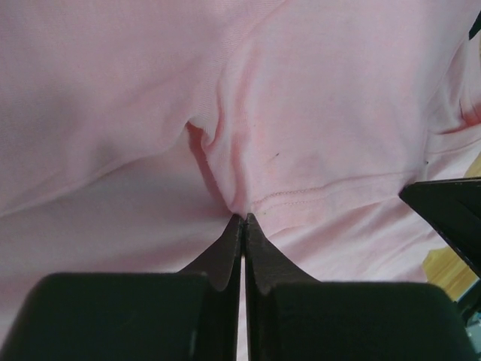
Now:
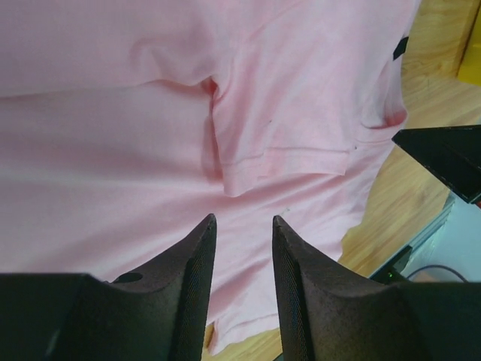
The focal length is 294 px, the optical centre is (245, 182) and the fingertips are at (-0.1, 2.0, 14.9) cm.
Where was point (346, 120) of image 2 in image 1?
[408, 132]
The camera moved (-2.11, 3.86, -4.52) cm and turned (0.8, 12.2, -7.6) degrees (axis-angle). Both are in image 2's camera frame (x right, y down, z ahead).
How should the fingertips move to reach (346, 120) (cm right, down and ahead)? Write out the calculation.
Match in image 1: (408, 132)
Lens distortion: small
Without the rotation = (408, 132) rotated by (-0.8, -12.2, 7.6) degrees = (338, 157)
Shift in y = 157 - 120 = 37 px
Pixels from centre = 157 - 182 = -25 px
Depth = (focal length · move down - pixels from centre · move ahead) / shift = (294 · 3.86 - (-25) · (-4.52)) / 37 = (1134.84 - 113) / 37 = 1021.84 / 37 = 27.6 cm
Right of the camera = (x - centre x) · depth / focal length = (346 - 245) · 27.6 / 294 = 9.5 cm
Down from the camera = (y - centre y) · depth / focal length = (120 - 182) · 27.6 / 294 = -5.8 cm
Offset = (right, down, depth) - fingertips = (9.5, -5.8, 27.6) - (-0.1, 2.0, 14.9) = (9.6, -7.8, 12.7) cm
Between the fingers? no
